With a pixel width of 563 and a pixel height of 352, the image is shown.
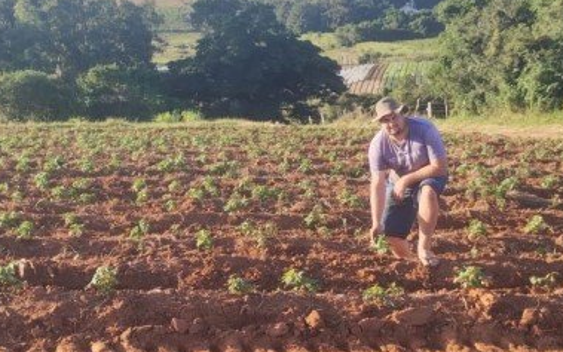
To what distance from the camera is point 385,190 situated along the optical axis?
6920mm

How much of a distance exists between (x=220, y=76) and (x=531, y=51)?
49.6ft

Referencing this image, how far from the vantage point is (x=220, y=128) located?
62.5 ft

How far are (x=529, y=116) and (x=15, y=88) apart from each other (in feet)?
61.9

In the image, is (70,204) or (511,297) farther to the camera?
(70,204)

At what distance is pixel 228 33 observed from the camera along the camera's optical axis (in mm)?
33457

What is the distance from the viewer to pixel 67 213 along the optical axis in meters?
9.01

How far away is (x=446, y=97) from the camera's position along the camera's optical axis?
26.6m

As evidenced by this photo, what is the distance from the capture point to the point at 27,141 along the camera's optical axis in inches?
639

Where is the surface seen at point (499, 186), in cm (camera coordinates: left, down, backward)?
(-311, 14, -1014)

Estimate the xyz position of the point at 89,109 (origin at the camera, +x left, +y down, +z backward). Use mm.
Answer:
(8299, -2889, -28961)

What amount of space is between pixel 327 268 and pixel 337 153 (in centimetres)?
758

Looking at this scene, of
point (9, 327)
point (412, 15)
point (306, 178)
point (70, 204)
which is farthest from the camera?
point (412, 15)

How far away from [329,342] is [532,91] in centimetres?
1875

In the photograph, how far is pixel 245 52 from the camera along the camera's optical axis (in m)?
32.9

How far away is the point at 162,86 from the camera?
32709mm

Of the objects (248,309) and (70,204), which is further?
(70,204)

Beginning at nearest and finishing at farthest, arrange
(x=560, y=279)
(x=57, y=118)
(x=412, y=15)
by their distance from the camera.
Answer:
1. (x=560, y=279)
2. (x=57, y=118)
3. (x=412, y=15)

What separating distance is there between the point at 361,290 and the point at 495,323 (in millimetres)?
1192

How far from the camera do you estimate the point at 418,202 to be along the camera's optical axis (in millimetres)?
6603

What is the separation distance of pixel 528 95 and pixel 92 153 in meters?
14.4

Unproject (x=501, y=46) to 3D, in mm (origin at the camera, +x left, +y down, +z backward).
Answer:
(-7424, -4411, -23966)
